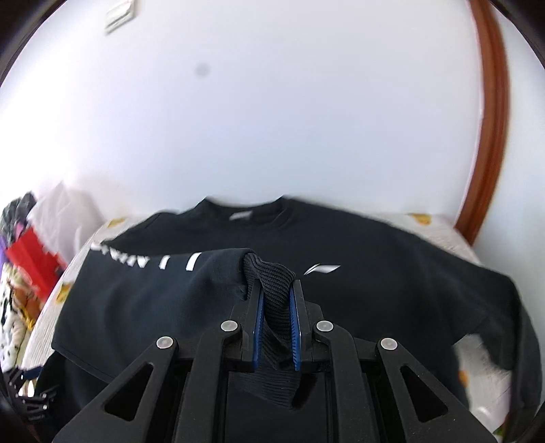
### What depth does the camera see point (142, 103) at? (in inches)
12.5

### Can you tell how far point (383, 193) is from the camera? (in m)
0.420

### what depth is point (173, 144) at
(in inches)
14.9

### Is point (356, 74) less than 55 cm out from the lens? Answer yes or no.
yes

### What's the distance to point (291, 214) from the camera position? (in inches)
15.2

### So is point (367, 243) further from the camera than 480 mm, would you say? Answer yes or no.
no

